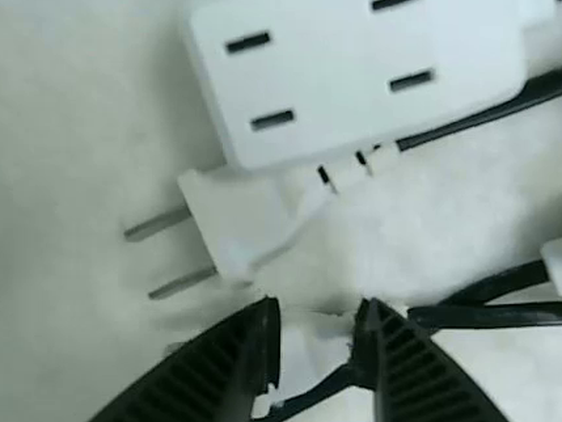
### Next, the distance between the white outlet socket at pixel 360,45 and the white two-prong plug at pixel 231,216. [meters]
Approximately 0.045 m.

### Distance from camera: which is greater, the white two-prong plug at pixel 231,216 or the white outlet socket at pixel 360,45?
The white two-prong plug.

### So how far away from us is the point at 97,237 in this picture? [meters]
Approximately 0.139 m.

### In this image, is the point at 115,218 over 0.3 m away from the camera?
No.

